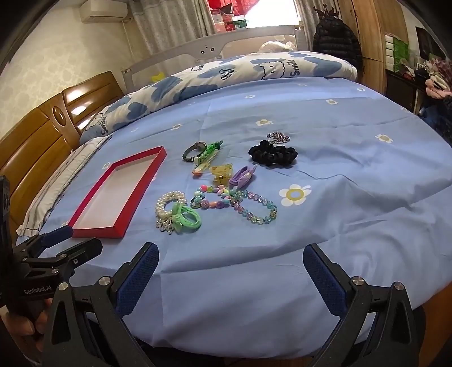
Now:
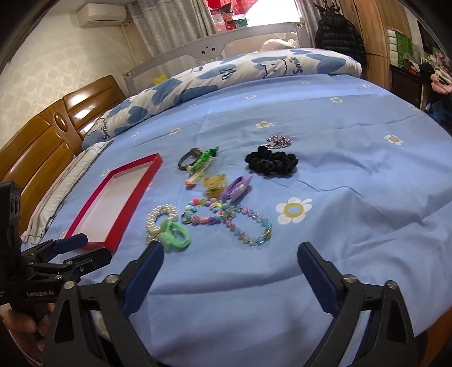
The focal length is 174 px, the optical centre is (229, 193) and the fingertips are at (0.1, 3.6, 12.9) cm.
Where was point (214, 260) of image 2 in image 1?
[225, 238]
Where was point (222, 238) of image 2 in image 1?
[231, 219]
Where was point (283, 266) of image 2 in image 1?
[289, 240]
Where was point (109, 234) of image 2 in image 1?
[116, 221]
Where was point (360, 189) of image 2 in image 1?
[353, 177]
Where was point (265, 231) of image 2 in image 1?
[271, 212]
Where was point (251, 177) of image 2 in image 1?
[255, 167]
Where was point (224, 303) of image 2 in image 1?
[236, 276]
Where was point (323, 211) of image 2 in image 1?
[321, 195]
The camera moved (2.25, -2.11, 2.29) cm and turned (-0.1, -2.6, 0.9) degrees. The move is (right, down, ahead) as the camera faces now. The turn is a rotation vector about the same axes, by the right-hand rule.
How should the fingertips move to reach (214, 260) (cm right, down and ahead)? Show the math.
Same point in image 1: (225, 238)
Lens distortion: too large to triangulate
Depth by eye ≈ 18.7 cm
Right of the camera ≈ -1.7 cm
Down from the camera ≈ 7.6 cm
Offset = (right, down, depth) - fingertips = (-1.7, 7.6, 18.7) - (0.1, 3.6, 12.9) = (-1.8, 4.0, 5.8) cm
Between the fingers? no
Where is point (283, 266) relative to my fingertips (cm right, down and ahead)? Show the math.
Same point in image 1: (289, 240)
Lens distortion: too large to triangulate
Depth by eye ≈ 15.4 cm
Right of the camera ≈ 5.2 cm
Down from the camera ≈ 7.1 cm
Offset = (right, down, depth) - fingertips = (5.2, 7.1, 15.4) - (0.1, 3.6, 12.9) = (5.1, 3.5, 2.5) cm
Between the fingers? no
